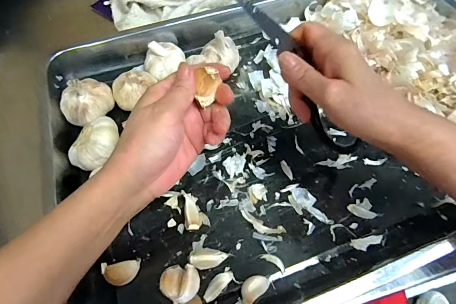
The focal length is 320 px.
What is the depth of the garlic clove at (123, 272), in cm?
31.0
